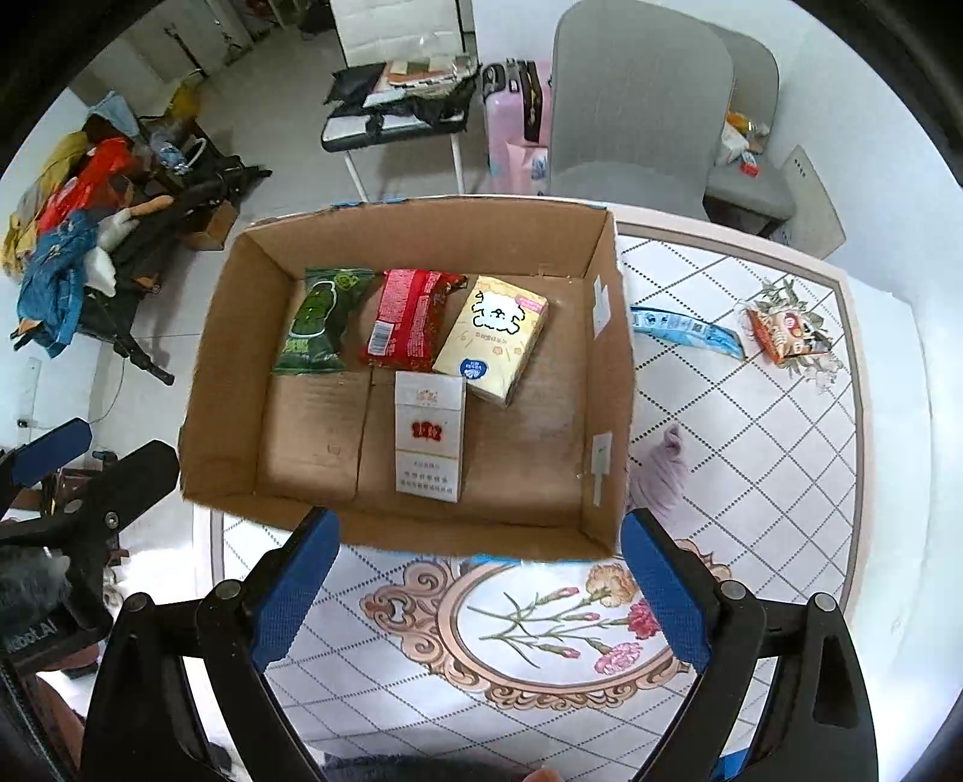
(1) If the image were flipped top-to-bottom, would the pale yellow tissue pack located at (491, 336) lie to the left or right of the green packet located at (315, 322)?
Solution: Right.
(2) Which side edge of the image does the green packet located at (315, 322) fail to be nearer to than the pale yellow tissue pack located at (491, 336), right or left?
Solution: Right.
